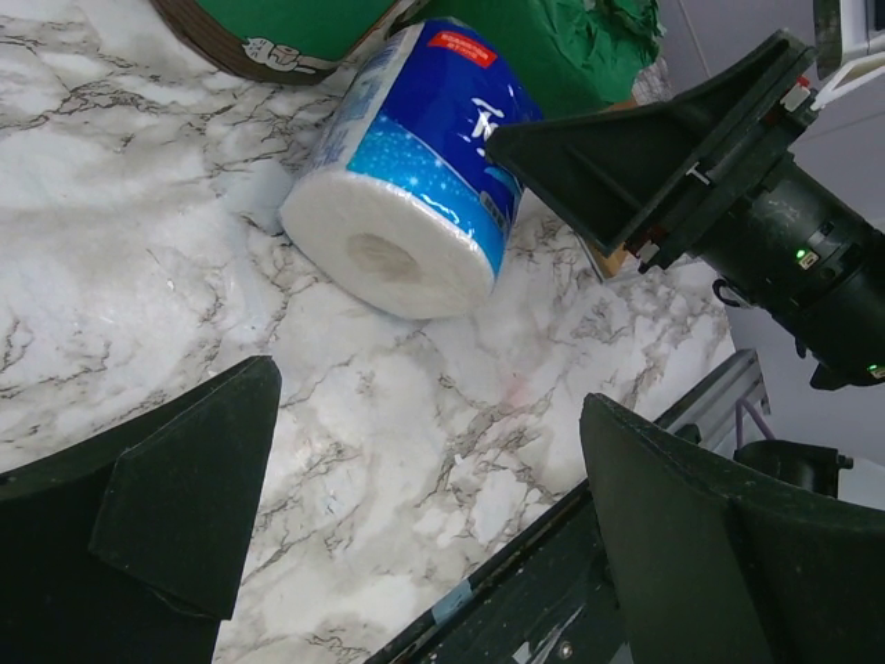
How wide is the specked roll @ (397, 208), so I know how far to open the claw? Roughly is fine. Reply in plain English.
10 cm, roughly.
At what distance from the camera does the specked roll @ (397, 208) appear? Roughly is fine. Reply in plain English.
Estimated at 23 cm.
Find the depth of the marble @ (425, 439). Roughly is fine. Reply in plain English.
The marble @ (425, 439) sits about 34 cm away.
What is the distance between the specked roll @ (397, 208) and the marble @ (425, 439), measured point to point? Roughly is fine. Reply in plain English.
Looks like 16 cm.
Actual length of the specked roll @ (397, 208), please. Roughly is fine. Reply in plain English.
Around 14 cm, longest side.
